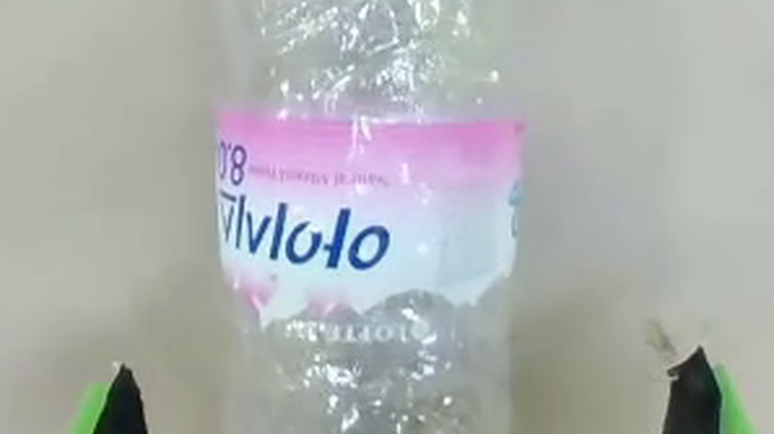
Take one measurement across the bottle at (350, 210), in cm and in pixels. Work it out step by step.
Physical size ≈ 5.0 cm
Edges: (219, 210), (515, 210)
Size in the image = 515 - 219 = 296 px
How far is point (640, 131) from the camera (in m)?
0.191
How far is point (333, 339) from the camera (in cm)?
14.7
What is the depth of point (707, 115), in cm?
19.0
